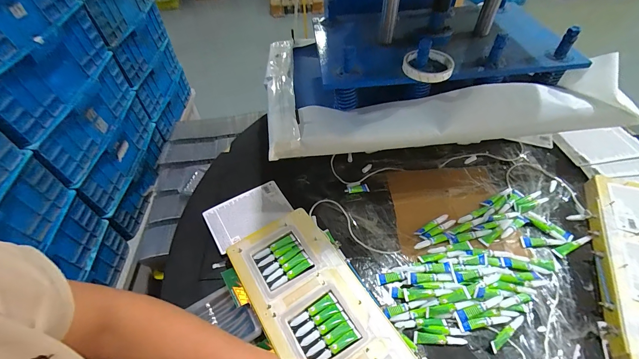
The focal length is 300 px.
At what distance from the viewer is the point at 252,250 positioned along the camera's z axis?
1.794ft

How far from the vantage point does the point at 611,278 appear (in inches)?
19.43

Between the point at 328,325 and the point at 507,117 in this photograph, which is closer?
the point at 328,325

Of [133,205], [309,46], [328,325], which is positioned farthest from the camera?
[133,205]

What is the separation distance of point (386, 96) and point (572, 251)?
45.0cm

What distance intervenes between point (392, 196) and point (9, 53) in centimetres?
75.9

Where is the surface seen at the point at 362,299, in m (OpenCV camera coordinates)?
(0.071, 0.197, 0.483)

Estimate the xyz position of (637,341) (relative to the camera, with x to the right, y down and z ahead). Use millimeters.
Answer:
(459, 235, 426)

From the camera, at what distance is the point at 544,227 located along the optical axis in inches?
22.75

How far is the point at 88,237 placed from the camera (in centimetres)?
66.4

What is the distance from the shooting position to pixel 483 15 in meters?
0.59

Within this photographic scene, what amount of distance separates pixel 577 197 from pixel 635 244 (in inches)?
5.11

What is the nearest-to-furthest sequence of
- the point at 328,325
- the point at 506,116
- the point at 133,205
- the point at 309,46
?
the point at 328,325 → the point at 506,116 → the point at 309,46 → the point at 133,205

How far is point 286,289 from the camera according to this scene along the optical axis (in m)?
0.50

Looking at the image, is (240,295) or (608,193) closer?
(240,295)

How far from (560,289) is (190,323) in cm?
59.0

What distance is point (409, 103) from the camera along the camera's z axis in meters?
0.56

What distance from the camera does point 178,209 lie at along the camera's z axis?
2.591 feet

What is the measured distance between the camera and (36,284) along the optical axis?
23.9 cm

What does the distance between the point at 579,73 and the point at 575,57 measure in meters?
0.03

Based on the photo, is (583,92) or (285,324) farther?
(583,92)

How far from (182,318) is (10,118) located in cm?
48.3

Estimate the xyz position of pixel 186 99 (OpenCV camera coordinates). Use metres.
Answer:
(-0.533, -0.322, 1.185)
